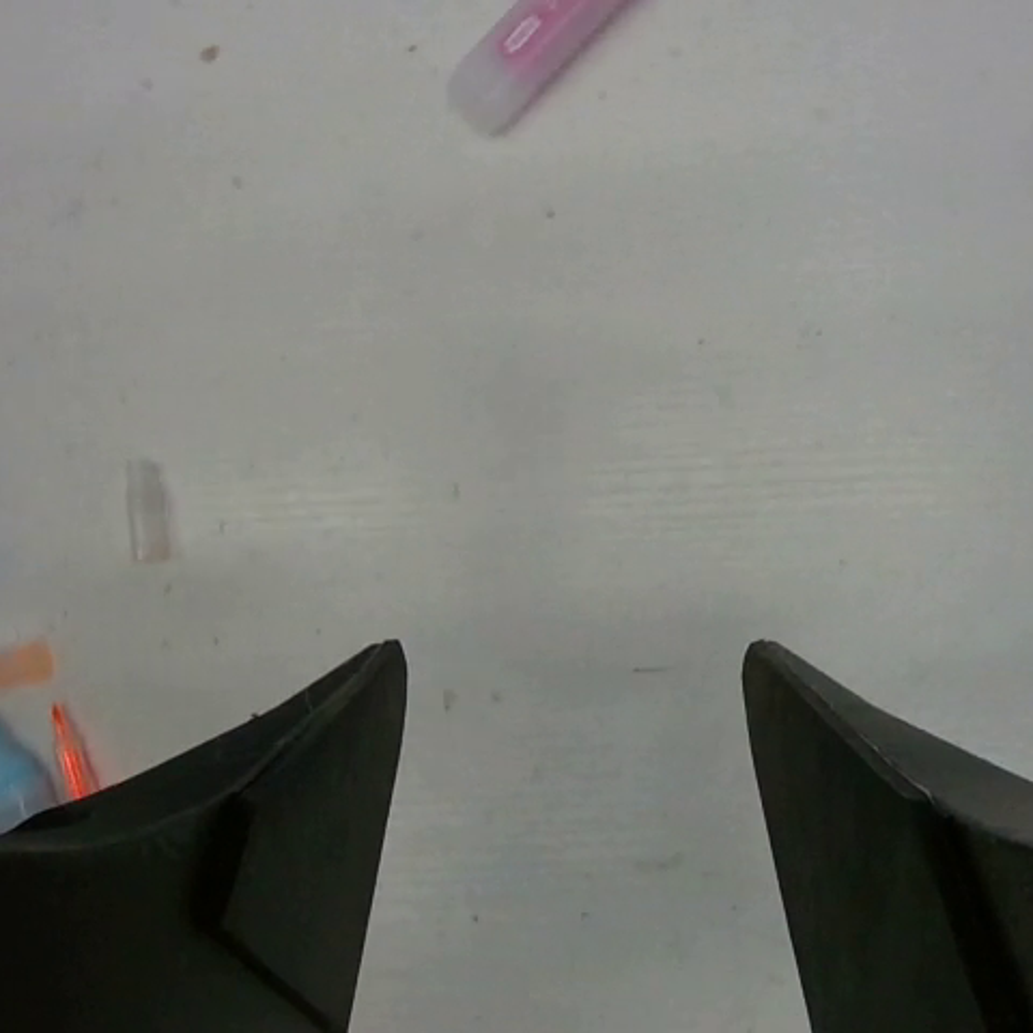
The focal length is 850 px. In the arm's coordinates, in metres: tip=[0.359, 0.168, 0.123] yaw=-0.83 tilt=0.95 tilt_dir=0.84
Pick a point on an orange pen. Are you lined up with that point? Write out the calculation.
Orange pen: at (78, 775)
Going straight down, the gripper lands at: (625, 614)
Gap right in the picture ≈ -0.177 m
Gap up in the picture ≈ -0.054 m
Picture right, in the arm's axes = (cos(yaw), sin(yaw)) = (cos(-0.83), sin(-0.83)) = (0.675, -0.738)
Picture up, in the arm's axes = (-sin(yaw), cos(yaw)) = (0.738, 0.675)
Move = gap right × picture right + gap up × picture up = -0.177 × (0.675, -0.738) + (-0.054) × (0.738, 0.675) = (-0.159, 0.094) m
Target = tip + move = (0.359, 0.168) + (-0.159, 0.094) = (0.200, 0.262) m
Distance to move = √((-0.159)² + 0.094²) = 0.185 m
Lined up (within 0.02 m)? 0.185 ≥ 0.02, so no
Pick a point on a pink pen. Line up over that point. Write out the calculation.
Pink pen: at (528, 48)
Going straight down, the gripper lands at: (625, 614)
Gap right in the picture ≈ -0.031 m
Gap up in the picture ≈ 0.180 m
Picture right, in the arm's axes = (cos(yaw), sin(yaw)) = (cos(-0.83), sin(-0.83)) = (0.675, -0.738)
Picture up, in the arm's axes = (-sin(yaw), cos(yaw)) = (0.738, 0.675)
Move = gap right × picture right + gap up × picture up = -0.031 × (0.675, -0.738) + 0.180 × (0.738, 0.675) = (0.112, 0.144) m
Target = tip + move = (0.359, 0.168) + (0.112, 0.144) = (0.471, 0.312) m
Distance to move = √(0.112² + 0.144²) = 0.182 m
Already lined up (within 0.02 m)? 0.182 ≥ 0.02, so no
